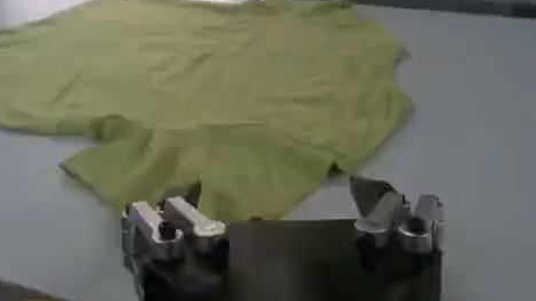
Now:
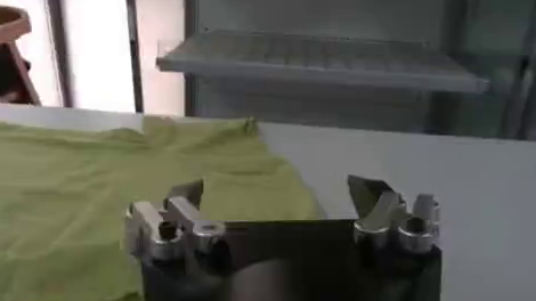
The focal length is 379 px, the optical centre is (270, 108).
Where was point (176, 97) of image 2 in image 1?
hidden
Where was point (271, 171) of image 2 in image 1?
[367, 27]
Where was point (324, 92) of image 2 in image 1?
hidden
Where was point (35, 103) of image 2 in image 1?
hidden
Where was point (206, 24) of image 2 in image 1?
out of view
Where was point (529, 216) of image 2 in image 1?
out of view
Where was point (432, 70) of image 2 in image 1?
out of view
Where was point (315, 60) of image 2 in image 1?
out of view
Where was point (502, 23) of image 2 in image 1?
out of view
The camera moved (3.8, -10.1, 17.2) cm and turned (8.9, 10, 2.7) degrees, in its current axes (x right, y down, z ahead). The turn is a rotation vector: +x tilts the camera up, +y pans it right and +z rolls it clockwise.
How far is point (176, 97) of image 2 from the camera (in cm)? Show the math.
Match in image 1: hidden, so can't triangulate
Depth by eye ≈ 171.3 cm
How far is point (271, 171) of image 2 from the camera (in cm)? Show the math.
Match in image 1: (367, 27)
Lens distortion: small
Without the rotation = (367, 27) rotated by (-8.9, -10, -2.7) degrees = (295, 86)
Disparity in y = 86 - 171 = -85 px
Pixels from centre = 86 - 108 = -22 px
Depth = (focal length · move down - pixels from centre · move ahead) / disparity = (379 · (-10.1) - (-22) · 17.2) / (-85) = (-3827.9 - (-378.4)) / (-85) = -3449.5 / (-85) = 40.6 cm
